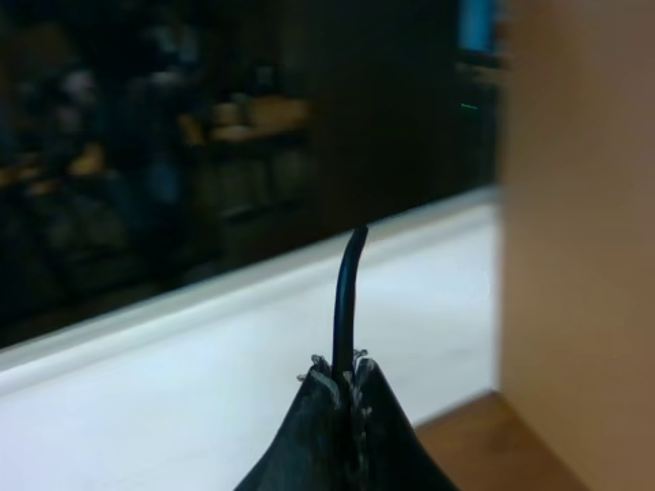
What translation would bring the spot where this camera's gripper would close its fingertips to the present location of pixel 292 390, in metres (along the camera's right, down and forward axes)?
(-0.050, 0.172, 0.534)

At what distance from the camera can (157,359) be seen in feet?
1.736

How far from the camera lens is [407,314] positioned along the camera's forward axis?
0.649 m

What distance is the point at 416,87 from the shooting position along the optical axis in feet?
6.706

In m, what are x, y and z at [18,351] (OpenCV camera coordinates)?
(-0.349, 0.120, 0.504)

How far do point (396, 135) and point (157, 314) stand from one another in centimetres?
186.3

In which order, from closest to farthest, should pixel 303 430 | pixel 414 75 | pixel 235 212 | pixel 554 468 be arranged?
pixel 303 430
pixel 554 468
pixel 414 75
pixel 235 212

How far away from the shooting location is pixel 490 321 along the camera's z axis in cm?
72.7

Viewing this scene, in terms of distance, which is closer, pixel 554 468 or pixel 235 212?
pixel 554 468

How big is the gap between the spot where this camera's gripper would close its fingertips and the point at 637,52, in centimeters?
42.5

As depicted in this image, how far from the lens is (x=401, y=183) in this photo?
2.309m

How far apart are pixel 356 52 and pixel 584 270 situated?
1820mm

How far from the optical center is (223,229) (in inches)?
92.46

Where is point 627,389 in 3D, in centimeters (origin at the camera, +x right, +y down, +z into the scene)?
(35.5, 17.0, 51.3)

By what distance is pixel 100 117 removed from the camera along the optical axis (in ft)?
6.513

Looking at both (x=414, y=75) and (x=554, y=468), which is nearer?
(x=554, y=468)

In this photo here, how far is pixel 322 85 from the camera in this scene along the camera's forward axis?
7.173 ft

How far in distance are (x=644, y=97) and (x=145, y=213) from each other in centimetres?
215.7

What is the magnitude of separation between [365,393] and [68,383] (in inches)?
21.02

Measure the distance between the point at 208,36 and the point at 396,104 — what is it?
36.37 inches

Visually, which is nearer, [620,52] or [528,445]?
[620,52]

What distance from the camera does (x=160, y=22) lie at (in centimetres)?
194.0

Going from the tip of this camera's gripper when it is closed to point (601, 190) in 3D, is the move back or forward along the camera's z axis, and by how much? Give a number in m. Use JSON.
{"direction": "forward", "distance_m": 0.359}

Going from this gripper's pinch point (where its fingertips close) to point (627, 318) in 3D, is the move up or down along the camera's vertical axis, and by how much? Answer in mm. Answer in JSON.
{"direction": "down", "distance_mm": 46}

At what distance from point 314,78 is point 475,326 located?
1.780 m

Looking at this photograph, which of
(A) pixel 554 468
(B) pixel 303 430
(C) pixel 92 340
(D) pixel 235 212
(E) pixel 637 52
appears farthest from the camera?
(D) pixel 235 212

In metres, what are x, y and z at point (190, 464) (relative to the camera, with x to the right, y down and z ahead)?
(-0.190, 0.304, 0.616)
